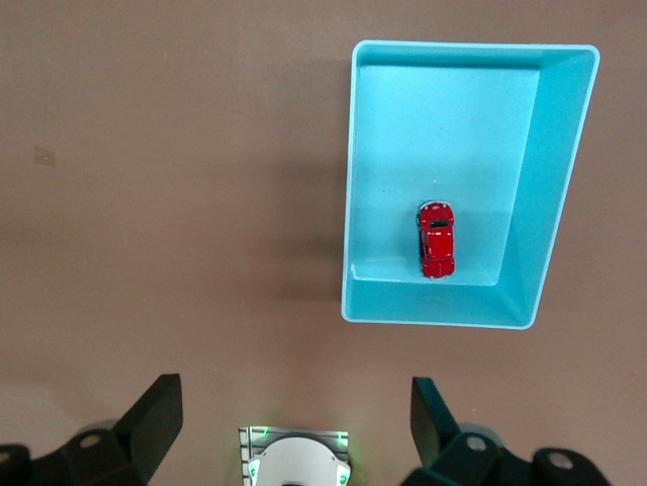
Input: Is the toy too wide to grasp if the fingers open to 2 cm?
A. No
B. Yes
Output: B
Input: How should the toy near (438, 238) be displaced, using the camera's left/right, up/down and forward/back directions, so that it sits where the box near (525, 203) is?
A. left: 11.0 cm, up: 4.6 cm and back: 1.2 cm
B. right: 11.0 cm, up: 4.6 cm and back: 1.2 cm
C. left: 11.0 cm, down: 4.6 cm and back: 1.2 cm
D. right: 11.0 cm, down: 4.6 cm and back: 1.2 cm
Output: B
